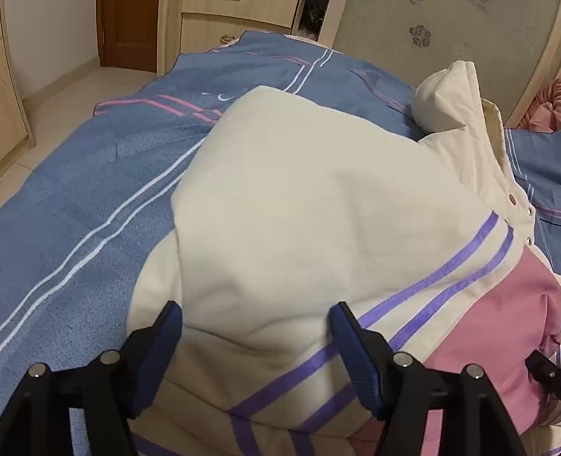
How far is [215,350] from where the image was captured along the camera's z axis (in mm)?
99

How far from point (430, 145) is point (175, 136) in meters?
0.260

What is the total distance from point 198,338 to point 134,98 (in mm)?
301

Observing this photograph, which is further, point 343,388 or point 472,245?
point 472,245

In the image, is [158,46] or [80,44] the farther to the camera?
[80,44]

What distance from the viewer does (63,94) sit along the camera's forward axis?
3.539ft

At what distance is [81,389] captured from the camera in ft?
0.171

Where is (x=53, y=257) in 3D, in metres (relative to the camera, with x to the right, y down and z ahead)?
(-0.144, 0.018, 0.127)

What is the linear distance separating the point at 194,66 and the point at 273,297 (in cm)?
41.6

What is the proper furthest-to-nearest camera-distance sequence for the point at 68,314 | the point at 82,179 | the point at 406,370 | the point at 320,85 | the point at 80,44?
the point at 80,44
the point at 320,85
the point at 82,179
the point at 68,314
the point at 406,370

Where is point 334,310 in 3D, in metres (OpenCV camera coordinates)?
(0.022, 0.033, 0.103)

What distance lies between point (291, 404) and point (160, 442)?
66 millimetres

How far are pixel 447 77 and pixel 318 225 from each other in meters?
0.374

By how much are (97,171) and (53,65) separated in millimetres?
1684

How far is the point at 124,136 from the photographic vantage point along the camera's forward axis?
8.09 inches

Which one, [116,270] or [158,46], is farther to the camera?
[158,46]

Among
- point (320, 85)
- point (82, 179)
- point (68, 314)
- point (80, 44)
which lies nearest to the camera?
point (68, 314)

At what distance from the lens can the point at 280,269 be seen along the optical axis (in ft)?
0.355

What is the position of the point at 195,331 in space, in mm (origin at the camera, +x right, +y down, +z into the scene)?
(-35, 43, 102)

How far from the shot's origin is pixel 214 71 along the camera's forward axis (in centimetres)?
35.6

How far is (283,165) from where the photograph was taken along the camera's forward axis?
0.415 ft

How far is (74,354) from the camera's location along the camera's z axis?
0.322ft

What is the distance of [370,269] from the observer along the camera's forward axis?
0.120 metres
